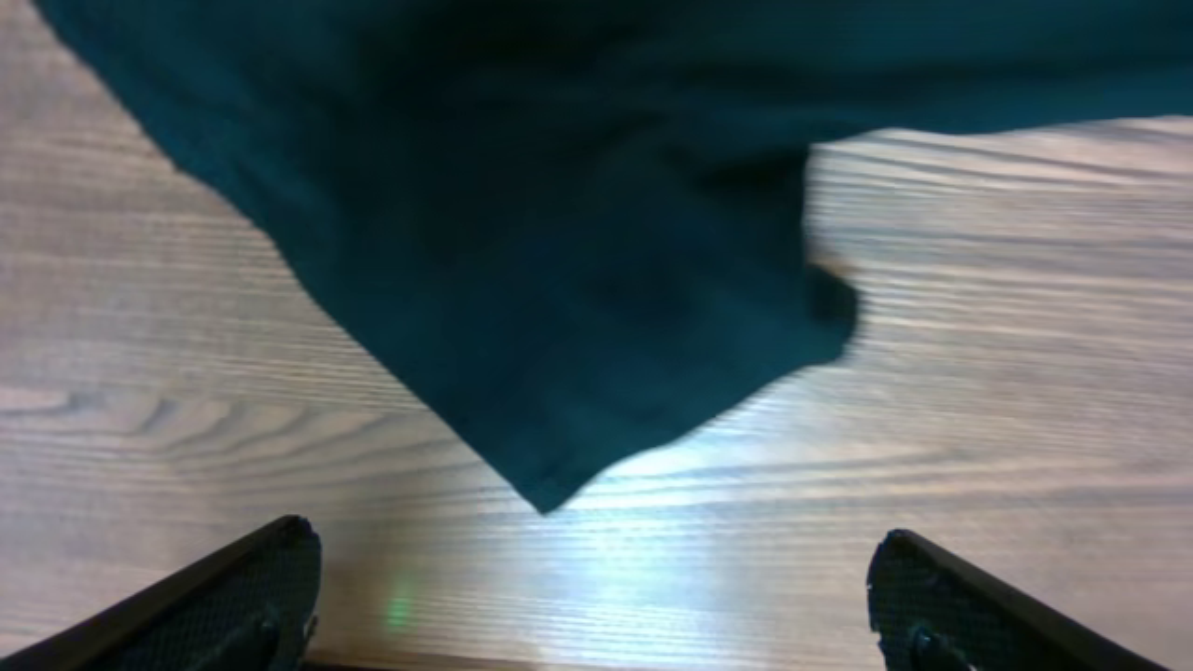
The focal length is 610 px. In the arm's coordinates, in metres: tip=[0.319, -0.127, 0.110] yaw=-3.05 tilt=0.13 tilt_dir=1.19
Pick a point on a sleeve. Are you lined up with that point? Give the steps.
Sleeve: pixel (558, 261)
Where the gripper would land: (618, 243)
Offset right in the picture ≈ -0.020 m
Offset up in the picture ≈ -0.007 m
Picture right, in the arm's axes = (cos(yaw), sin(yaw)) = (cos(-3.05), sin(-3.05)) = (-0.996, -0.091)
Picture up, in the arm's axes = (-sin(yaw), cos(yaw)) = (0.091, -0.996)
Move = offset right × picture right + offset up × picture up = -0.020 × (-0.996, -0.091) + (-0.007) × (0.091, -0.996) = (0.019, 0.009) m
New position = tip + move = (0.319, -0.127) + (0.019, 0.009) = (0.338, -0.118) m
Distance to move = √(0.019² + 0.009²) = 0.021 m
Lined up (within 0.02 m)? 0.021 ≥ 0.02, so no
